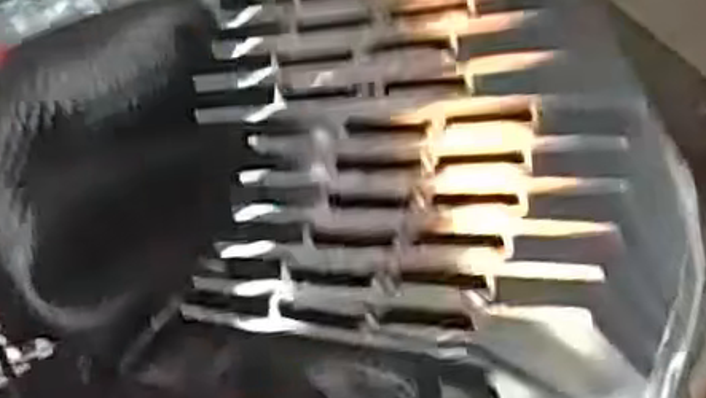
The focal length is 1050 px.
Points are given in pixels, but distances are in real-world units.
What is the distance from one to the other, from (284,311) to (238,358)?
18 mm

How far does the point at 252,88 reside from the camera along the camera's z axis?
0.766ft

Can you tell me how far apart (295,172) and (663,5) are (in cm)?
37.8

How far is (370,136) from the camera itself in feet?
0.719

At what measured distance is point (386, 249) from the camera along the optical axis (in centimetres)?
21.0

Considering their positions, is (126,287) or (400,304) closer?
(400,304)

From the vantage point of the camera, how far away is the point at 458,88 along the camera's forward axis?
0.703 ft

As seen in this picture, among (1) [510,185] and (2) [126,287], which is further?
(2) [126,287]

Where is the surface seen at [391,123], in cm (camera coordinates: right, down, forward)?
(0.8, -1.6, 21.8)

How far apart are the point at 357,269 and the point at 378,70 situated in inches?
1.68

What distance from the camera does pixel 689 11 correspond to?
54.0 centimetres

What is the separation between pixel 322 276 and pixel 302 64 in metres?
0.049

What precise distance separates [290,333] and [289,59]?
0.061m

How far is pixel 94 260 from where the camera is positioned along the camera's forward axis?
0.753 ft

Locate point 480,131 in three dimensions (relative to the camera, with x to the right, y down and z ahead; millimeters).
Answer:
(26, -14, 210)

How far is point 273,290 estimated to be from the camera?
0.703 ft

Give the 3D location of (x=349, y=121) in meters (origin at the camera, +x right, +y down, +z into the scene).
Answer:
(-0.001, -0.016, 0.221)

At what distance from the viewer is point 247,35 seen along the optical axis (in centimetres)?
23.7

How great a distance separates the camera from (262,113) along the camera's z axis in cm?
23.0
